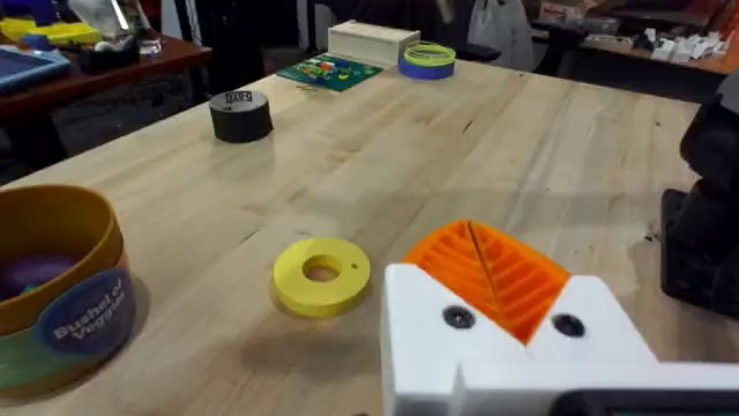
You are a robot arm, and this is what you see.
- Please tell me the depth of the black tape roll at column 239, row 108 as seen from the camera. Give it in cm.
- Roughly 61.2 cm from the viewpoint.
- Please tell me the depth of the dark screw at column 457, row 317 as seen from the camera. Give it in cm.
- Roughly 11.8 cm from the viewpoint.
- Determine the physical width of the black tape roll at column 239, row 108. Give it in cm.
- Roughly 8.0 cm.
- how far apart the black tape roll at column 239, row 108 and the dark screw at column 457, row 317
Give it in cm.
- Around 56.6 cm.
